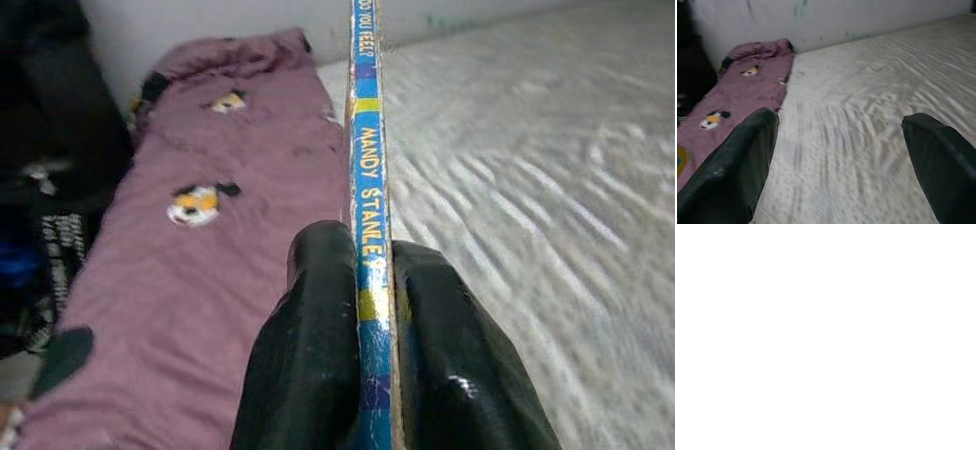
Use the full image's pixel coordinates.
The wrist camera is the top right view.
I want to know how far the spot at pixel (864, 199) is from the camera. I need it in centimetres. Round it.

About 39 centimetres.

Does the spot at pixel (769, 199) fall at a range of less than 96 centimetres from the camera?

Yes.

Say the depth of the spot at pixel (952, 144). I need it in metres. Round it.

About 0.07 metres.

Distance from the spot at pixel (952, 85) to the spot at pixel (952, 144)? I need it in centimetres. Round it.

About 71 centimetres.

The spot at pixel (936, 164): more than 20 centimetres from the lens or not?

No.

